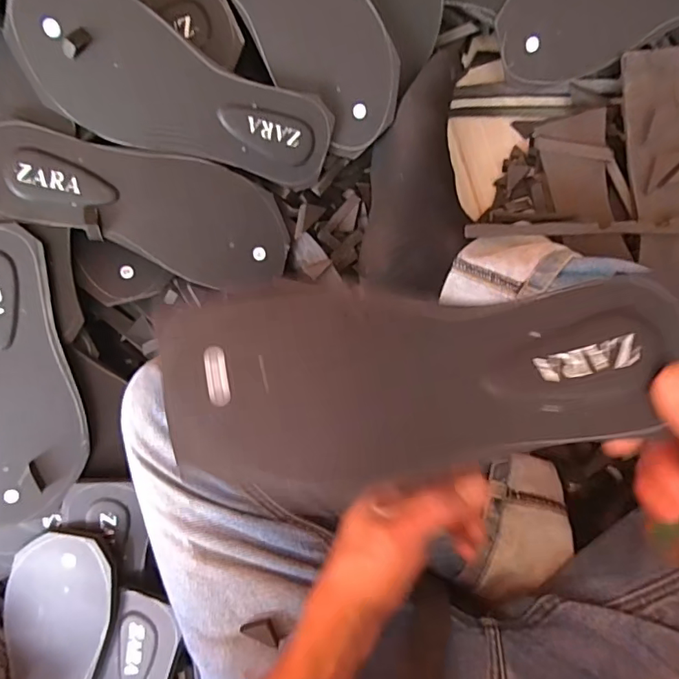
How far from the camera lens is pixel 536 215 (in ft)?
1.55

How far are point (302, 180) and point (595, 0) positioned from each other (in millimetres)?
303

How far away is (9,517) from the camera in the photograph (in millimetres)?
421

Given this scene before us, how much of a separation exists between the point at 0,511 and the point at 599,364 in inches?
18.38

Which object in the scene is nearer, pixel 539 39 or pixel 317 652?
pixel 317 652

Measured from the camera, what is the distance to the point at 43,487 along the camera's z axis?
426 mm

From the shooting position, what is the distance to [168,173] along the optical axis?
414mm

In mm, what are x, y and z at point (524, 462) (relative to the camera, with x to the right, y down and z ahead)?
(159, 106, 432)

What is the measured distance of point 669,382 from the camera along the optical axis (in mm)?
227

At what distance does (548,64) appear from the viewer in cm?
46.2

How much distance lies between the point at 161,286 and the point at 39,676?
0.37 meters

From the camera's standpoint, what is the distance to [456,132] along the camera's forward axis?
50.4 cm

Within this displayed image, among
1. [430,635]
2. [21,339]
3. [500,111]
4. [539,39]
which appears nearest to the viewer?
[430,635]

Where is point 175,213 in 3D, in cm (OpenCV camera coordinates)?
(-14.1, -10.8, 42.5)

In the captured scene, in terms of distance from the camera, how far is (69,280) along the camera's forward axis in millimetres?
417

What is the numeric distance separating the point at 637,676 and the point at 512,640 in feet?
0.25

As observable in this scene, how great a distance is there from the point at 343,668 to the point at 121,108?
0.43m

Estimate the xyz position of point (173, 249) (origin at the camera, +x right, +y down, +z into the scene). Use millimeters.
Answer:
(-145, -78, 432)

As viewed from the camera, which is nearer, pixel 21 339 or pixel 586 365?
pixel 586 365

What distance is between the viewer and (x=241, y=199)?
43.5 cm

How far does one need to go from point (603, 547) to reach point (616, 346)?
22.5 cm

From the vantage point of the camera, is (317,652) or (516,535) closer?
(317,652)

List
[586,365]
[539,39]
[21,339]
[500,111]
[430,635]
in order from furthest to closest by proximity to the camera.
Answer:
[500,111] → [539,39] → [21,339] → [430,635] → [586,365]
